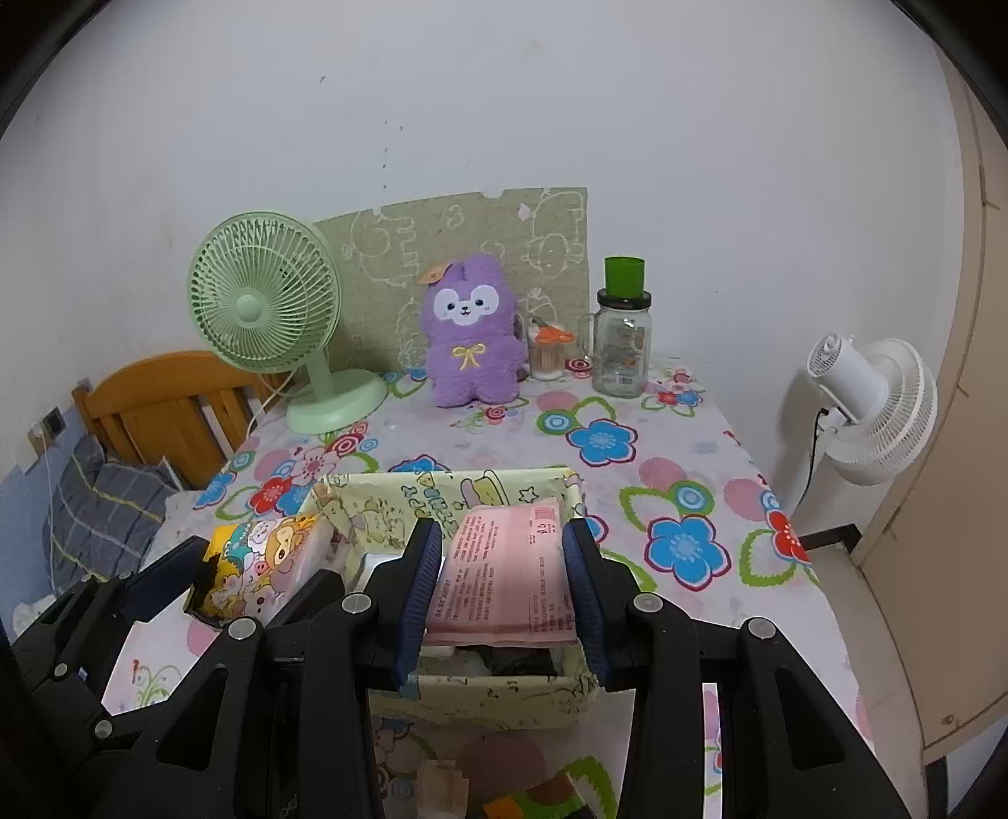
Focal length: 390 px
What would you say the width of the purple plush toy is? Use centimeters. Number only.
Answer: 11.9
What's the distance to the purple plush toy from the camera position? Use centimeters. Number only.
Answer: 50.5
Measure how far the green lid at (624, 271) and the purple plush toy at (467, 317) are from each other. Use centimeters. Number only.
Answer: 21.5
